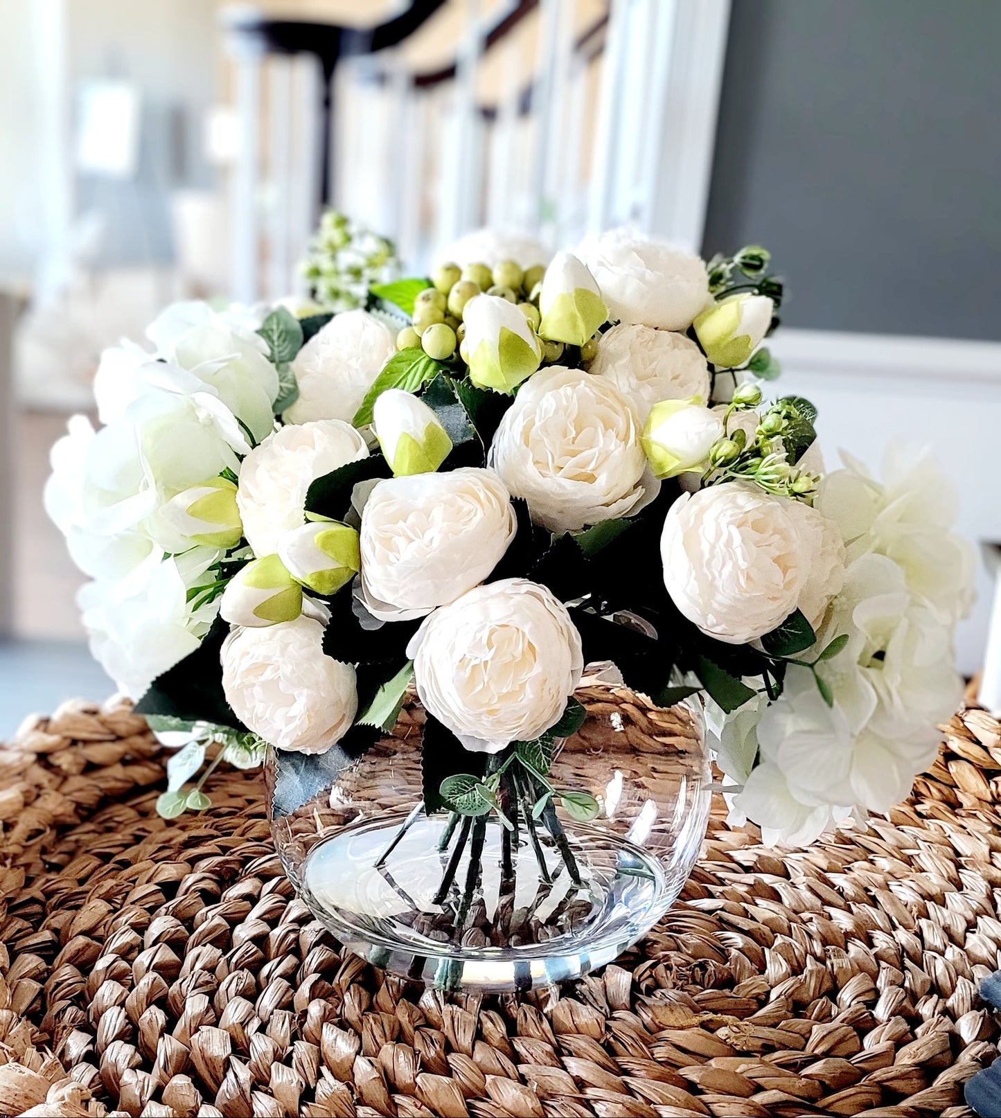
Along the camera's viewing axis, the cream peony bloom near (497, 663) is 59 cm out.
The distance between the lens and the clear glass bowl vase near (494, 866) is 71 cm.
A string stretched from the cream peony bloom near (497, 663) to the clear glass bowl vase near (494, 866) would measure 15 cm.
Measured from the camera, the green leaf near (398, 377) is 68 cm away.
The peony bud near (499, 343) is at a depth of 63 cm.
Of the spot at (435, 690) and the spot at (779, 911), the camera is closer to the spot at (435, 690).
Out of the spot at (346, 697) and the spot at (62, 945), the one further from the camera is the spot at (62, 945).
